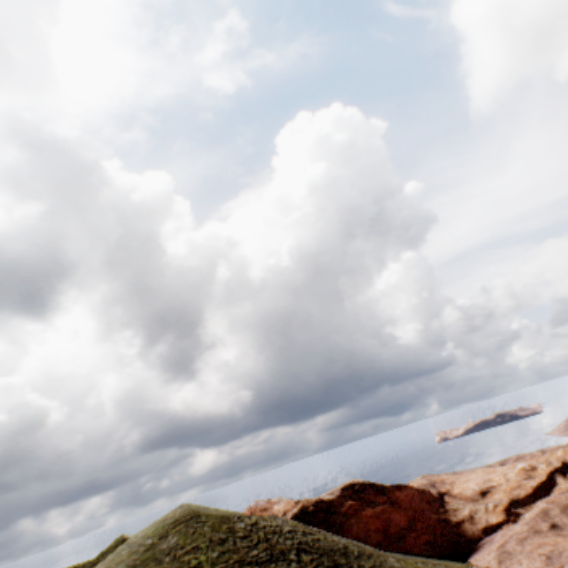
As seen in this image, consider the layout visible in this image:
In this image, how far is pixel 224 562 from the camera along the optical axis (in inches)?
1290

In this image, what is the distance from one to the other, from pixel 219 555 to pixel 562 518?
28.3m

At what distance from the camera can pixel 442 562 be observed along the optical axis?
40.8m

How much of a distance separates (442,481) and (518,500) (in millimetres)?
18018

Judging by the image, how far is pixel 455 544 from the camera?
1951 inches

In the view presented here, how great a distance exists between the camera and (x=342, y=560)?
34347 mm

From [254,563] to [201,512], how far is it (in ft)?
27.7

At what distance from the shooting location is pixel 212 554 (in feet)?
111

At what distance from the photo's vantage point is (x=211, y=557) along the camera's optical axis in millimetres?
33448

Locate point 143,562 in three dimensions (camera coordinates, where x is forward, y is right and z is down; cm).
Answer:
(3401, -952, 1916)

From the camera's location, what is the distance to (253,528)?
3738 centimetres

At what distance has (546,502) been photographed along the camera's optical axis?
44389mm

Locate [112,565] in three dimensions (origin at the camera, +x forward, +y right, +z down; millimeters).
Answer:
(34850, -11891, 19845)

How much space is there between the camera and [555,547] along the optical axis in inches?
1333

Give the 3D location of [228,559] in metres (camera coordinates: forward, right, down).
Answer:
(33.14, -3.61, 18.51)
